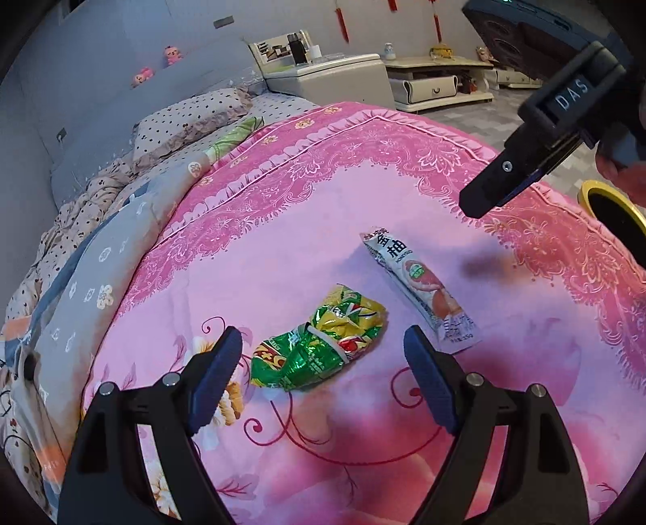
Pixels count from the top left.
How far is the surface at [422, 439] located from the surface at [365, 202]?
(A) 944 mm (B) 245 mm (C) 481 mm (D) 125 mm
B
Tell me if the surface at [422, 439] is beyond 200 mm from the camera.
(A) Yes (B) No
B
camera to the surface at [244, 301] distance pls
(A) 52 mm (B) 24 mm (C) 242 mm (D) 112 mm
C
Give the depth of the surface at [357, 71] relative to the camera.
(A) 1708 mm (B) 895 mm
B
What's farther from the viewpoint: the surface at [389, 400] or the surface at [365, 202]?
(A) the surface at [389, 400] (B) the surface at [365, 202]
B
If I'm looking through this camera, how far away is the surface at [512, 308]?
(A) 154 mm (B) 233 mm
A
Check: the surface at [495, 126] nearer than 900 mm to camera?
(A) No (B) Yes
A
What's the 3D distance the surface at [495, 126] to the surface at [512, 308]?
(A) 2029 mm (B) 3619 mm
A
